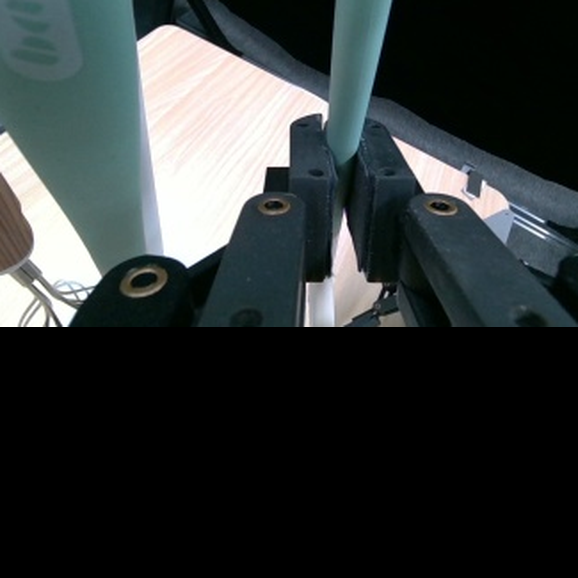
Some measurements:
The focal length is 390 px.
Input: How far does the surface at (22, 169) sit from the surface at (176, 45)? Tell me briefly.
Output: My estimate is 27.8 cm.
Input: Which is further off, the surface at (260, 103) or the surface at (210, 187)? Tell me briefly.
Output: The surface at (260, 103) is the farther one.
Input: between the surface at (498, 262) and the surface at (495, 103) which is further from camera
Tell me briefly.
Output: The surface at (495, 103).
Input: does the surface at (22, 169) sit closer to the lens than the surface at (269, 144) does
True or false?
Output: true
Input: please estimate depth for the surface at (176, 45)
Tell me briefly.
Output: Somewhere near 59.6 cm.
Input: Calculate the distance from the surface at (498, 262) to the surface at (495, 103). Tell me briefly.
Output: They're about 133.4 cm apart.
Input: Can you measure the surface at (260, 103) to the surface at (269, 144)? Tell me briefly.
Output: approx 7.5 cm
